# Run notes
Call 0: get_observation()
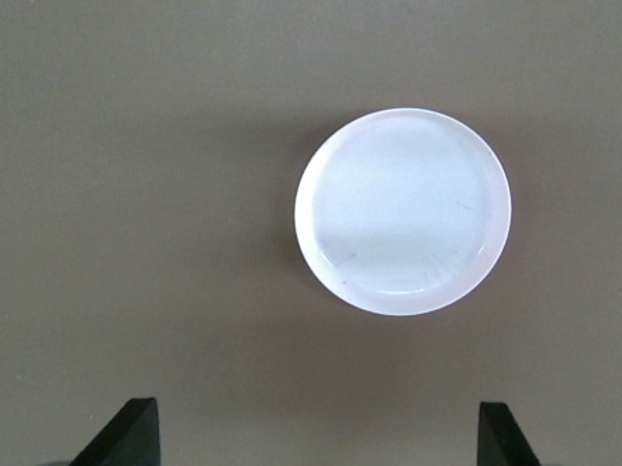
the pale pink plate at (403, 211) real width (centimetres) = 19
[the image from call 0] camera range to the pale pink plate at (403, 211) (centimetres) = 48
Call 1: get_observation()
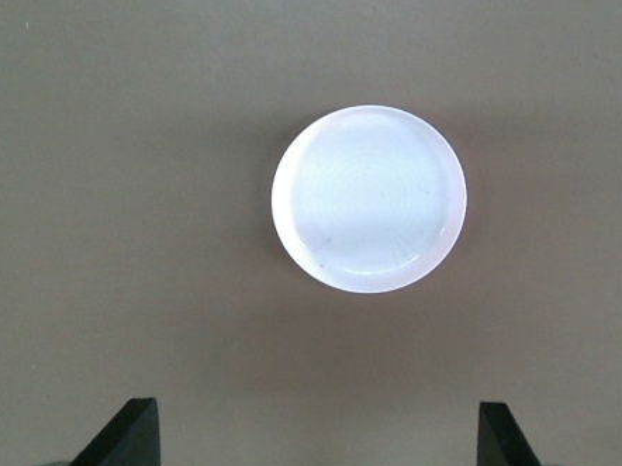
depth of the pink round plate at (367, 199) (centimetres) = 53
